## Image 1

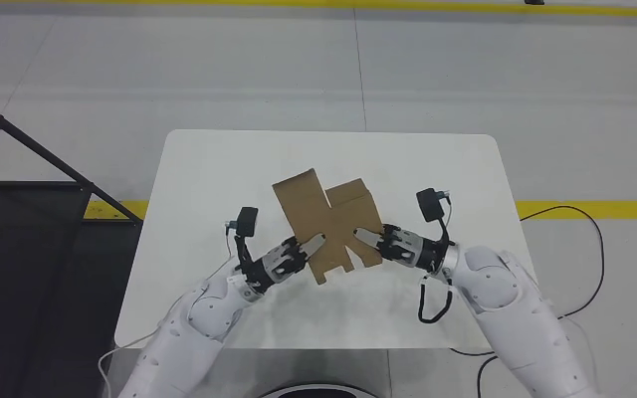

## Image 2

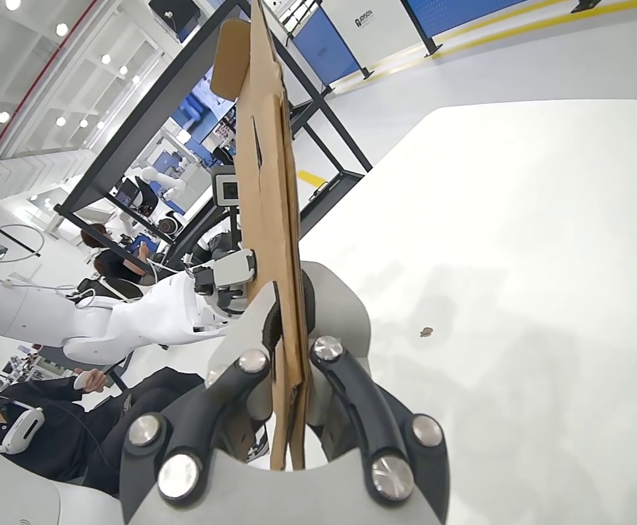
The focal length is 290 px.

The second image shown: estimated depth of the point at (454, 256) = 35.4 cm
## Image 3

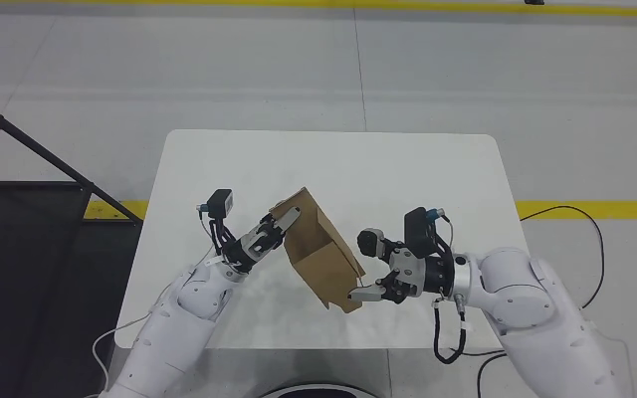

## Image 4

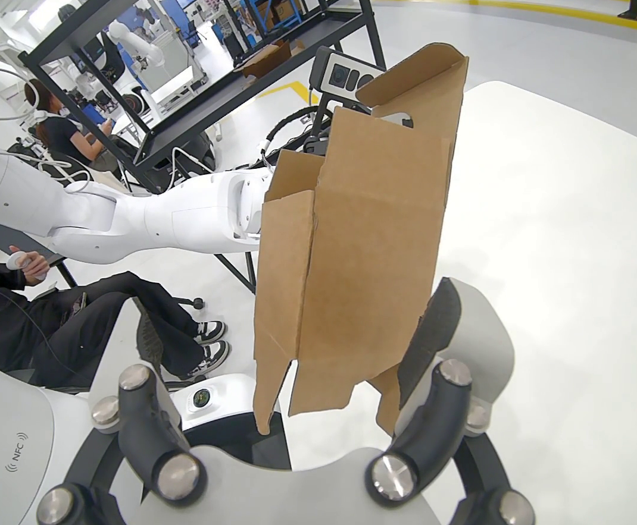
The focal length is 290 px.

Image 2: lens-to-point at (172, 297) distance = 39.7 cm
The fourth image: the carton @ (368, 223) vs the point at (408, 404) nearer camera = the point at (408, 404)
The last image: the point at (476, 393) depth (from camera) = 8.0 cm
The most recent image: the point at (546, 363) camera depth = 28.5 cm
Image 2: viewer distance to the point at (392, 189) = 54.0 cm
